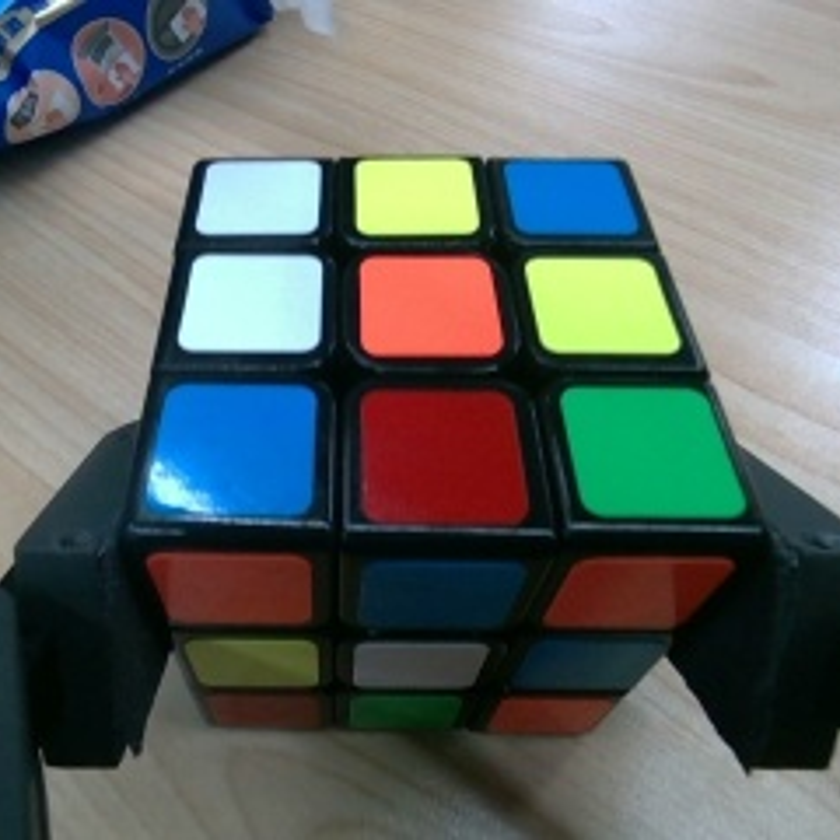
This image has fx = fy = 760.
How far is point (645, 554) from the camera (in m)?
0.065
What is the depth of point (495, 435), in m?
0.069
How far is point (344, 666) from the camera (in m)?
0.080
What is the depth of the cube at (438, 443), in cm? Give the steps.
Actual size ≈ 5.4 cm
Edge pixels: (139, 438), (734, 449)
Size in the image = √((734 - 139)² + (449 - 438)²) = 595 px
Depth = focal length × actual size / size in the image = 760 × 5.4 / 595 = 6.9 cm
